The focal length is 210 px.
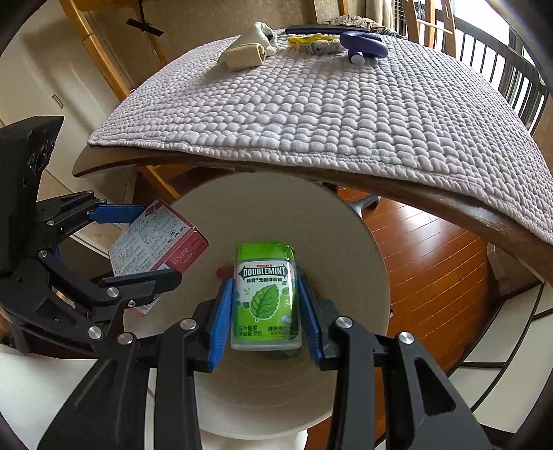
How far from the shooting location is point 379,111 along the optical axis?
120mm

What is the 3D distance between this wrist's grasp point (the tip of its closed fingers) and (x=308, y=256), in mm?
84

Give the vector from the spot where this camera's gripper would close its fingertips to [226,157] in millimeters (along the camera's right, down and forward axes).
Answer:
(-26, -84, 0)

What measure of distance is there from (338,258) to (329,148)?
10.8 cm

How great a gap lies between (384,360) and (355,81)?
0.21m

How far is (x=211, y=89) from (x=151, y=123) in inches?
2.94

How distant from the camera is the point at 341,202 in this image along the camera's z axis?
188mm

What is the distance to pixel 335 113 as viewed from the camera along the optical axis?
0.13 m

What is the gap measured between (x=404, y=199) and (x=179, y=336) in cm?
12.8

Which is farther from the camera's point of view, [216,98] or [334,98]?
[216,98]

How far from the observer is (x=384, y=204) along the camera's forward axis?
3.213 feet

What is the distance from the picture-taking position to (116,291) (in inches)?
3.64

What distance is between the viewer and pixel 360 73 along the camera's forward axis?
152 millimetres

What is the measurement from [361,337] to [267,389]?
221 millimetres

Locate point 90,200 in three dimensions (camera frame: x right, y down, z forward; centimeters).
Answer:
(-16.5, -3.0, 14.7)

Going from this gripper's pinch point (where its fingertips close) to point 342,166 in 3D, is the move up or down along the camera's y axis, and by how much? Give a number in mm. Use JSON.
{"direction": "up", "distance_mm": 72}

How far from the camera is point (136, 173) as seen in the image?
1.47 metres

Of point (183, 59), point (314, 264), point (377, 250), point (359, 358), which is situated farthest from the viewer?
point (183, 59)

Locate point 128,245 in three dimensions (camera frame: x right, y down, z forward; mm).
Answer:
(-117, 11, 155)

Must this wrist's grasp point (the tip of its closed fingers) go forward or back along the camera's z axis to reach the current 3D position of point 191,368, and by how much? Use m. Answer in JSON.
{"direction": "back", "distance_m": 0.067}

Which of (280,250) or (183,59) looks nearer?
(280,250)

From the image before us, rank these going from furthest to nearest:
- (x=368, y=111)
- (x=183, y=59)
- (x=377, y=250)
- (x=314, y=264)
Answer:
(x=183, y=59) > (x=314, y=264) > (x=377, y=250) > (x=368, y=111)

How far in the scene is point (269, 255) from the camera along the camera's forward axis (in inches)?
4.77

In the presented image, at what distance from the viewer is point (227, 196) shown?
238mm

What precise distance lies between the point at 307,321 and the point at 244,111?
5.98 inches

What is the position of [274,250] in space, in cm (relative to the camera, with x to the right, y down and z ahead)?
(0.5, 1.1, 12.3)

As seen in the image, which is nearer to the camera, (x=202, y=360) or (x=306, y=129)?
(x=202, y=360)
